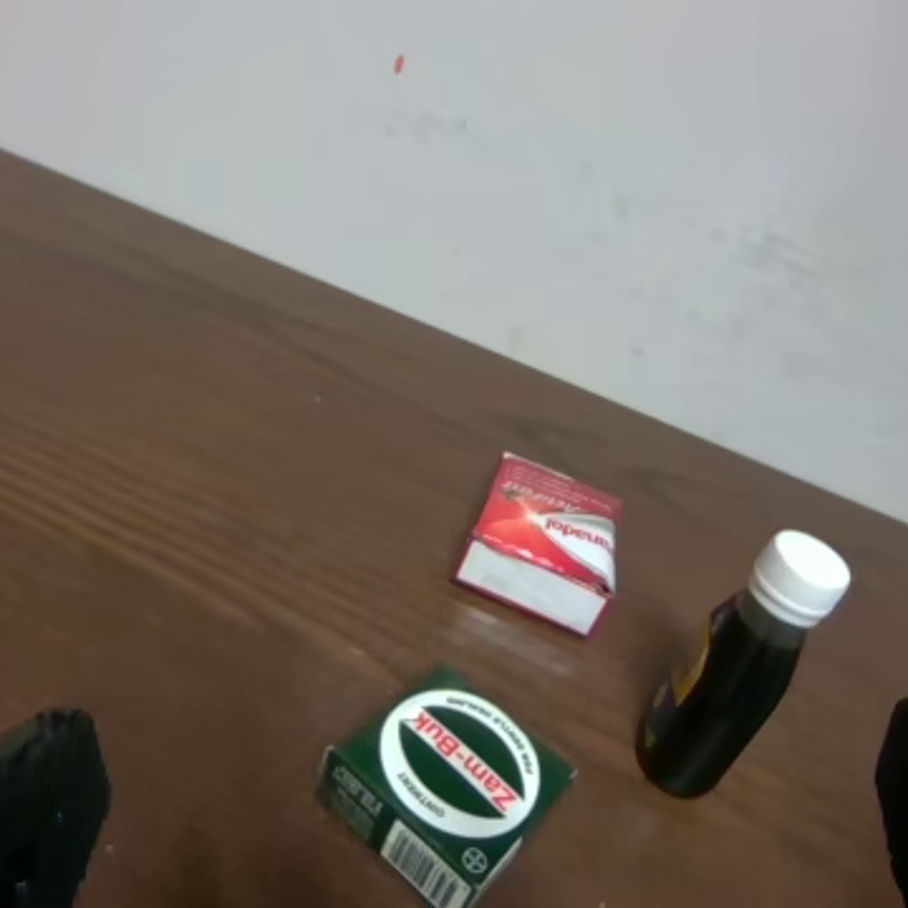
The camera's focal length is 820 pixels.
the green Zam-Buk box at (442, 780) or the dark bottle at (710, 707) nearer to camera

The green Zam-Buk box

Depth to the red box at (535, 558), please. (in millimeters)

366 millimeters

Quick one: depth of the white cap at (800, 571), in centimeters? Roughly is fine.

28 centimeters

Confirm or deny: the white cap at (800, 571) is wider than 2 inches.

No

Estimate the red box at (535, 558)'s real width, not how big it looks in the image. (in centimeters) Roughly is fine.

7 centimeters

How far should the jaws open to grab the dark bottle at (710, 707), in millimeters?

32 millimeters

